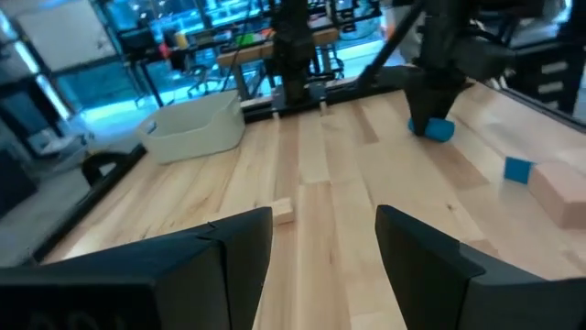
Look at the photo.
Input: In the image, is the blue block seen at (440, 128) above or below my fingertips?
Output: above
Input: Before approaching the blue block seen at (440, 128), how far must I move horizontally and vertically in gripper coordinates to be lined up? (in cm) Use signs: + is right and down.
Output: (19.4, 3.5)
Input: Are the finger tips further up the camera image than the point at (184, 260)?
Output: yes
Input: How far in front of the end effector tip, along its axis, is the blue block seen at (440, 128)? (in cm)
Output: 31.8
